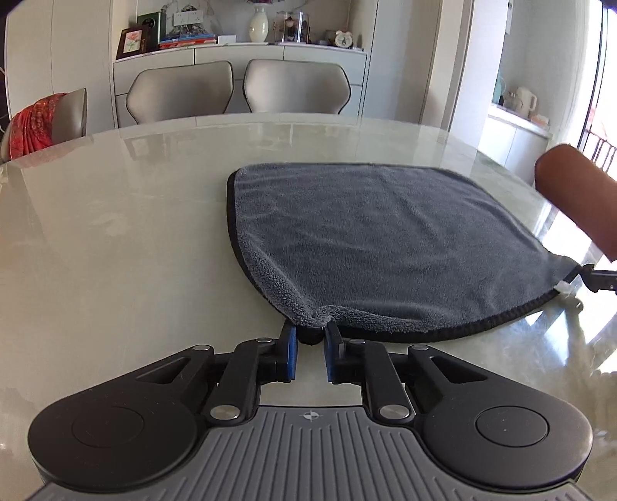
**please estimate depth for the spot at pixel (425, 277)
(in metres)**
Approx. 0.212 meters.

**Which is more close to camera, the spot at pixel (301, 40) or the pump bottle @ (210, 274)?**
This photo doesn't show any pump bottle.

**For this image, is the dark grey towel @ (385, 239) less than 0.1 meters away from the camera?**
No.

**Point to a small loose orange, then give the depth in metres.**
The camera can't see the small loose orange from here.

**From the camera's viewpoint, is the spot at pixel (299, 235) closer in than the spot at pixel (506, 120)?**
Yes.

**Which is closer to where the photo was taken from, the marble table @ (115, 251) or the spot at pixel (350, 69)?**
The marble table @ (115, 251).

